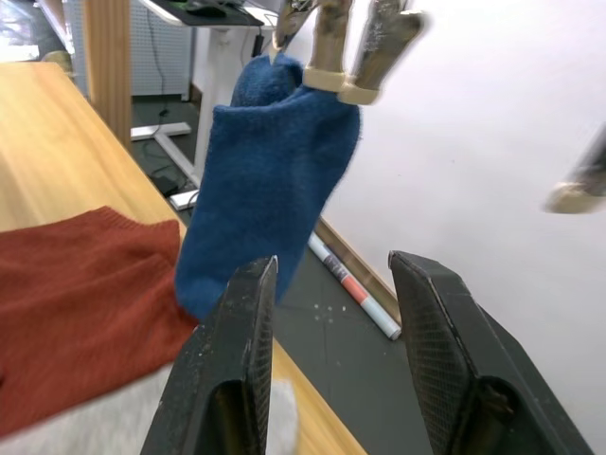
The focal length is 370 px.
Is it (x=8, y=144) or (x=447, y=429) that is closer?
(x=447, y=429)

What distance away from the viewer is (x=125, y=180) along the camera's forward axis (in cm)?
39.1

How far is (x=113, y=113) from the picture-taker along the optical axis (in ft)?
1.59

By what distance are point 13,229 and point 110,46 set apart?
0.891 feet

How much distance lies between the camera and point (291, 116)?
20.3 centimetres

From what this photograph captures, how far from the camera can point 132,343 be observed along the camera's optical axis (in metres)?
0.25

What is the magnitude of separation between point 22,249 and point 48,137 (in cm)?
19.0

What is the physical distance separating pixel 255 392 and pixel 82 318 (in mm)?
238

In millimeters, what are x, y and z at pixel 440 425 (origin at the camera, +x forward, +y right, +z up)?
(70, 26, -39)

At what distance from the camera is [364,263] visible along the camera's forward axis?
3.825 ft

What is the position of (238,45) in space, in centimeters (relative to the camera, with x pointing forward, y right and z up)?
(105.5, -18.7, 50.6)

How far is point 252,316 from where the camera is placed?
2.74 inches

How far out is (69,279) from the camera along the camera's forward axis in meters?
0.27

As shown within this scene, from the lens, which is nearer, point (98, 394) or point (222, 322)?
point (222, 322)

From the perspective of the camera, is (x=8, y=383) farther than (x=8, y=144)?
No

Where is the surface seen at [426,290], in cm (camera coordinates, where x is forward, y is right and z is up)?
(7.5, 2.5, -1.4)

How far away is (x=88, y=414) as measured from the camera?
21.2 cm

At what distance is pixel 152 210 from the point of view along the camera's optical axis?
36.7cm

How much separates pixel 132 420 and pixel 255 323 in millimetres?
200

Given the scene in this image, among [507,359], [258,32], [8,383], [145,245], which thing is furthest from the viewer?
[258,32]

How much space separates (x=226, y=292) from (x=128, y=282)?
232 mm

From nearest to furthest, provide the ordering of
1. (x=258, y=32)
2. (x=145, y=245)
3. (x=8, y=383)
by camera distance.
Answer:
(x=8, y=383) < (x=145, y=245) < (x=258, y=32)

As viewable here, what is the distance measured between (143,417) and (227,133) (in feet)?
0.57
